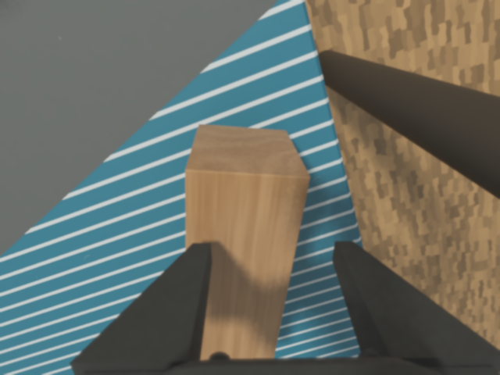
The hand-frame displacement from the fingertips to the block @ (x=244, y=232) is 12 mm left, 5 mm up and 7 mm forward.
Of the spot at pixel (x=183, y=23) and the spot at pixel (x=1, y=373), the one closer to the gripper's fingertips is the spot at pixel (x=183, y=23).
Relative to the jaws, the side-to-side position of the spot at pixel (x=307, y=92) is 23 mm right.
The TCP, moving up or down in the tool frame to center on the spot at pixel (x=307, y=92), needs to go 52 mm up.
